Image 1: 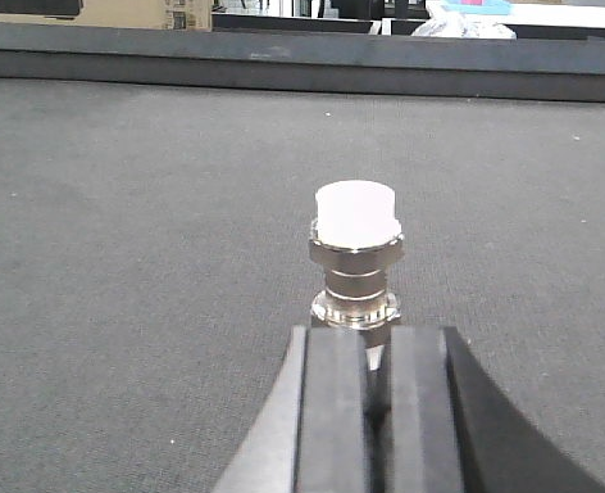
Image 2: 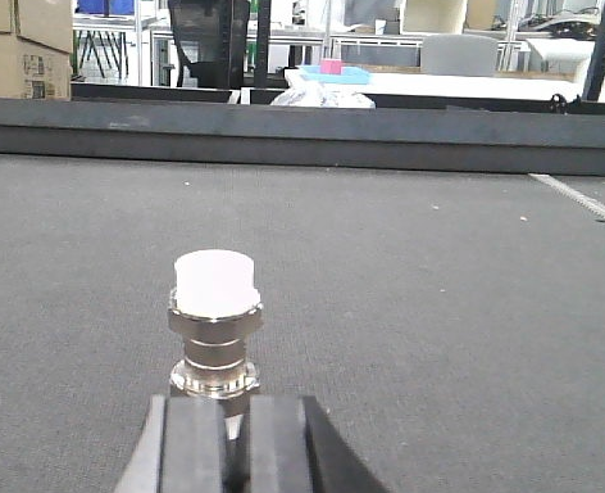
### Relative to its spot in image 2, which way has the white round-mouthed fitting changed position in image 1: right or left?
Right.

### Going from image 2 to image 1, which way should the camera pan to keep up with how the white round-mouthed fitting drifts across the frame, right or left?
Right.

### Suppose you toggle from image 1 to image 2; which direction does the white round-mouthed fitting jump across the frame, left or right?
Left.

